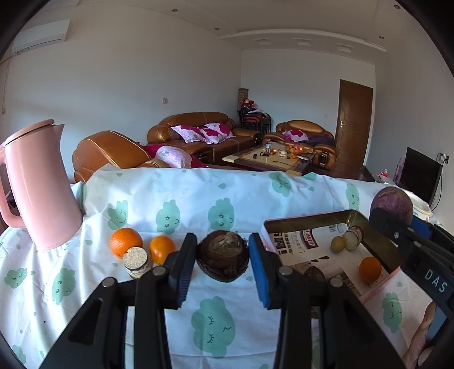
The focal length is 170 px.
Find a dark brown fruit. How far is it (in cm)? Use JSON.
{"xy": [223, 253], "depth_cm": 11.0}
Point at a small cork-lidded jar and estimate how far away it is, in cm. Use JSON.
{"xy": [138, 265], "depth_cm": 17.2}
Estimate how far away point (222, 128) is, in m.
3.028
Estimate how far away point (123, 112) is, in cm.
193.4
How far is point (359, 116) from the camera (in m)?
2.862
